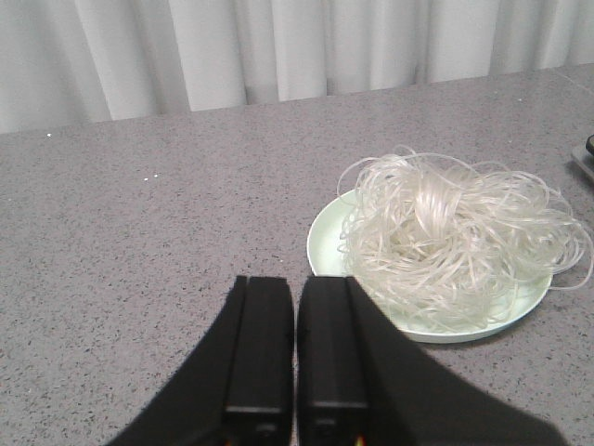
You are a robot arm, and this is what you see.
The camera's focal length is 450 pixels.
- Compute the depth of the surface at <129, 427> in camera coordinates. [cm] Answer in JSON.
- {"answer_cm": 6.4}
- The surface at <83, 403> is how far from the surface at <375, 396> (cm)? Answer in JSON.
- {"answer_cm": 28.5}
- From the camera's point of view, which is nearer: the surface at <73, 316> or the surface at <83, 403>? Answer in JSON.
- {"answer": "surface at <83, 403>"}
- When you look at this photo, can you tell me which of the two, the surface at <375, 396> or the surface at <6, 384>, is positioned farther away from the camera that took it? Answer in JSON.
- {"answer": "surface at <6, 384>"}
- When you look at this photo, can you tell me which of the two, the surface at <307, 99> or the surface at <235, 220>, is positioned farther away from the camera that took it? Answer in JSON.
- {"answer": "surface at <307, 99>"}
